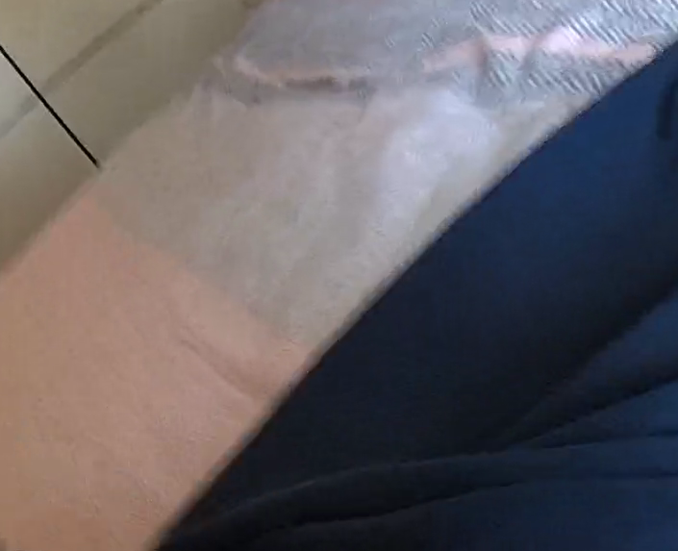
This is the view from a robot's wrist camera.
Of the spot at pixel <295, 525> and the spot at pixel <79, 2>, which sits deeper in the scene? Use a full sentence.
Answer: Seen from the camera, of the spot at pixel <295, 525> and the spot at pixel <79, 2> the further one is the spot at pixel <79, 2>.
is the spot at pixel <348, 510> more distant from the lens than the spot at pixel <111, 53>
Answer: No
Looking at this photo, is the spot at pixel <347, 496> or the spot at pixel <649, 550> farther from where the picture was taken? Use a full sentence.
Answer: Between the spot at pixel <347, 496> and the spot at pixel <649, 550>, the greater distance from the camera belongs to the spot at pixel <347, 496>.
Can you measure the spot at pixel <348, 510> to the spot at pixel <347, 496> in millimetres? Use a full sentence.
Answer: Measured in 3D, the distance from the spot at pixel <348, 510> to the spot at pixel <347, 496> is 3 mm.
Range to the spot at pixel <552, 523> in millimetres? Tell me briefly.
Answer: The depth of the spot at pixel <552, 523> is 134 mm.
